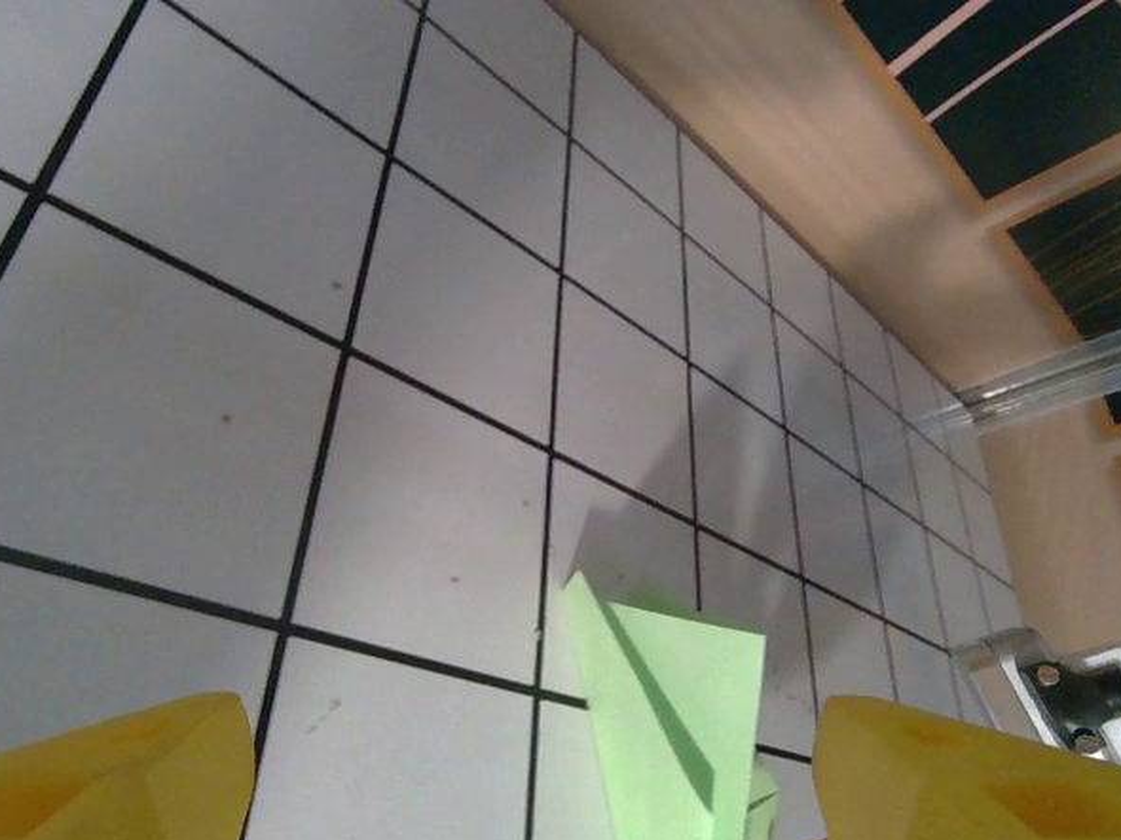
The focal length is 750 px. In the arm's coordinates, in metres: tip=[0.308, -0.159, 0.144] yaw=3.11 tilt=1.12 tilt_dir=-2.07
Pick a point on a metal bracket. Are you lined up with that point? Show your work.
Metal bracket: pixel (1055, 675)
Going straight down, the gripper lands at: (152, 782)
Gap right in the picture ≈ 0.189 m
Gap up in the picture ≈ 0.029 m
Picture right, in the arm's axes = (cos(yaw), sin(yaw)) = (cos(3.11), sin(3.11)) = (-1.000, 0.032)
Picture up, in the arm's axes = (-sin(yaw), cos(yaw)) = (-0.032, -1.000)
Move = gap right · picture right + gap up · picture up = 0.189 · (-1.000, 0.032) + 0.029 · (-0.032, -1.000) = (-0.190, -0.023) m
New position = tip + move = (0.308, -0.159) + (-0.190, -0.023) = (0.118, -0.182) m
Length of the move = √((-0.190)² + (-0.023)²) = 0.191 m
Lined up (within 0.02 m)? 0.191 ≥ 0.02, so no
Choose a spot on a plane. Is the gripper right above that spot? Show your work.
Plane: pixel (685, 740)
Going straight down, the gripper lands at: (152, 782)
Gap right in the picture ≈ 0.155 m
Gap up in the picture ≈ 0.019 m
Picture right, in the arm's axes = (cos(yaw), sin(yaw)) = (cos(3.11), sin(3.11)) = (-1.000, 0.032)
Picture up, in the arm's axes = (-sin(yaw), cos(yaw)) = (-0.032, -1.000)
Move = gap right · picture right + gap up · picture up = 0.155 · (-1.000, 0.032) + 0.019 · (-0.032, -1.000) = (-0.156, -0.014) m
New position = tip + move = (0.308, -0.159) + (-0.156, -0.014) = (0.152, -0.173) m
Length of the move = √((-0.156)² + (-0.014)²) = 0.157 m
Lined up (within 0.02 m)? 0.157 ≥ 0.02, so no
